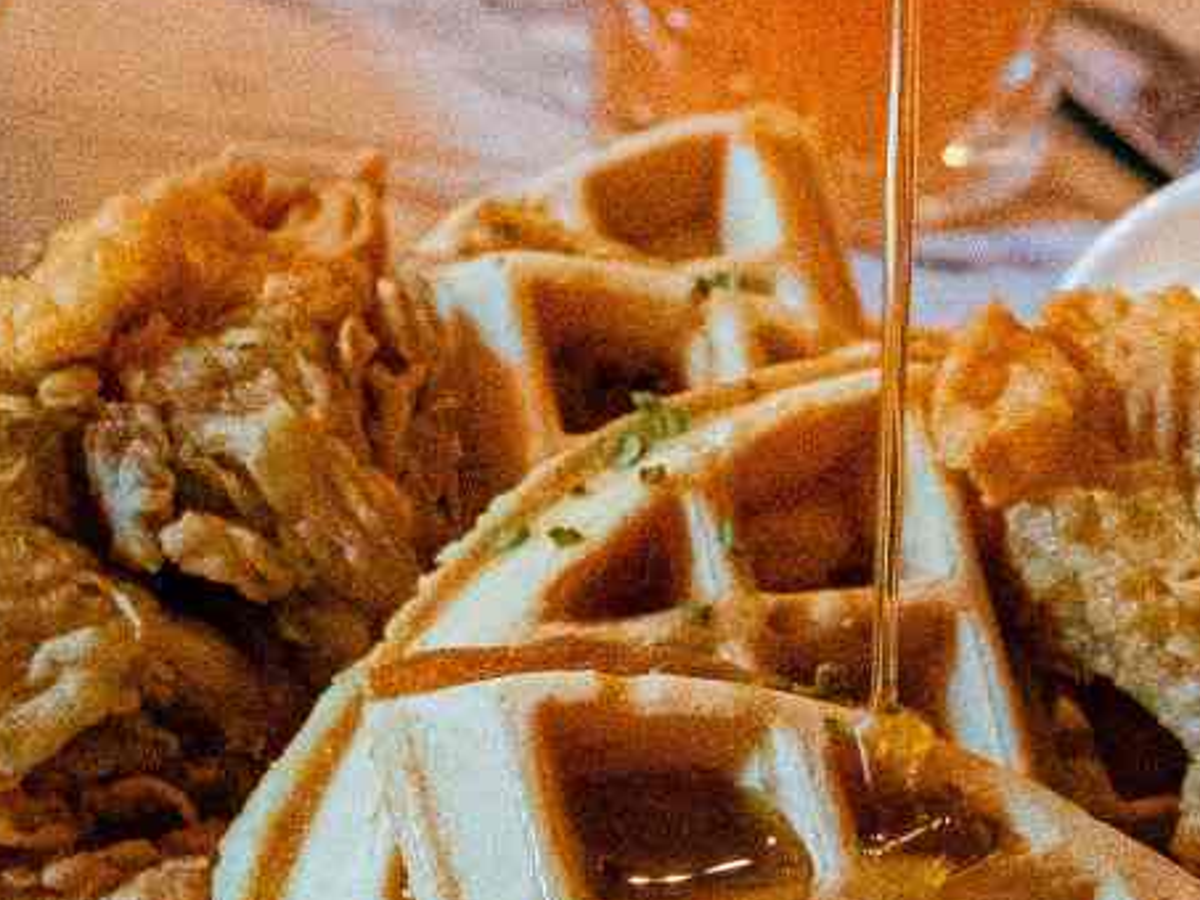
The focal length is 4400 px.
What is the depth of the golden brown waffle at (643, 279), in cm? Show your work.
Edges: (454, 361), (832, 203)
Actual size ≈ 5.1 cm
Size in the image = √((832 - 454)² + (361 - 203)²) = 410 px
Depth = focal length · actual size / size in the image = 4400 · 5.1 / 410 = 54.7 cm
